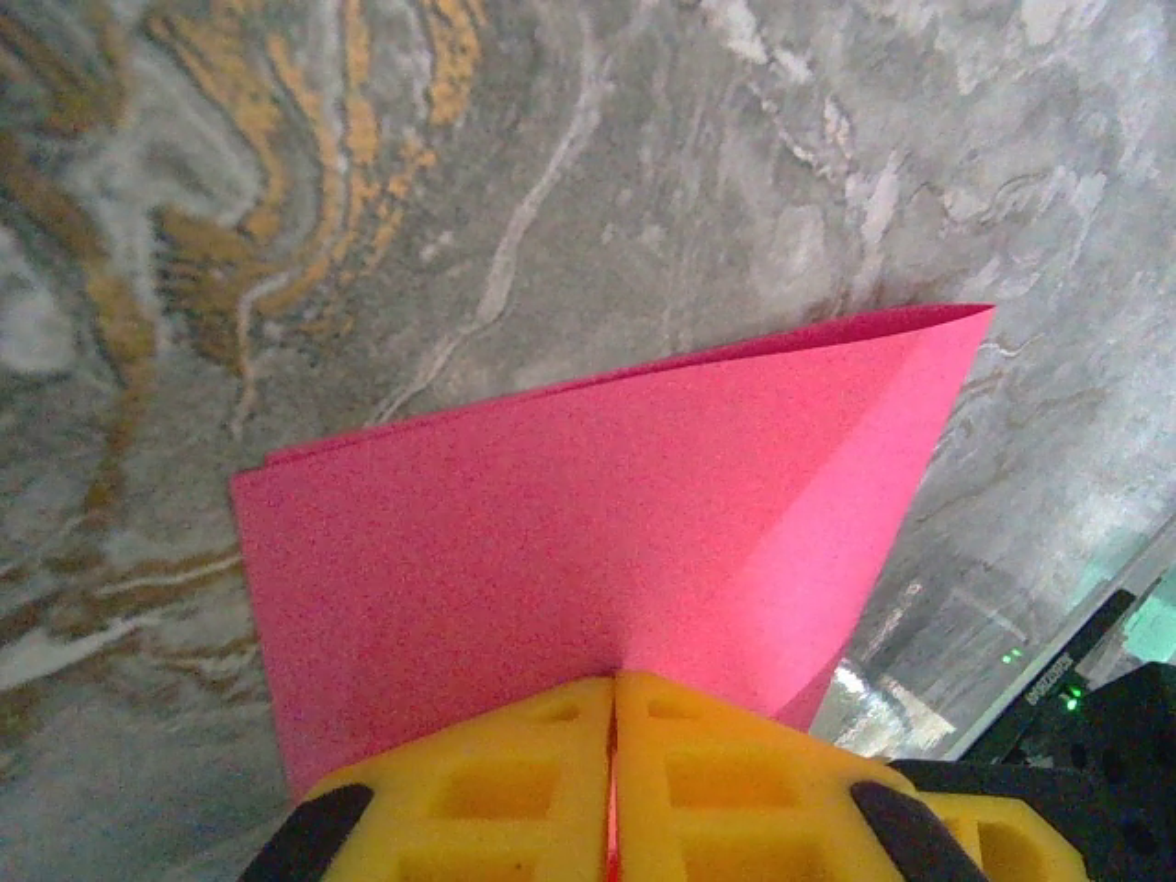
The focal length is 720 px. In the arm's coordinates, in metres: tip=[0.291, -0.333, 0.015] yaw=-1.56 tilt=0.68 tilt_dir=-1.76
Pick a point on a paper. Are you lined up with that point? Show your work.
Paper: pixel (684, 519)
Going straight down, the gripper lands at: (601, 707)
Gap right in the picture ≈ 0.009 m
Gap up in the picture ≈ 0.029 m
Picture right, in the arm's axes = (cos(yaw), sin(yaw)) = (cos(-1.56), sin(-1.56)) = (0.011, -1.000)
Picture up, in the arm's axes = (-sin(yaw), cos(yaw)) = (1.000, 0.011)
Move = gap right × picture right + gap up × picture up = 0.009 × (0.011, -1.000) + 0.029 × (1.000, 0.011) = (0.029, -0.009) m
Target = tip + move = (0.291, -0.333) + (0.029, -0.009) = (0.320, -0.342) m
Distance to move = √(0.029² + (-0.009)²) = 0.030 m
Lined up (within 0.02 m)? 0.030 ≥ 0.02, so no
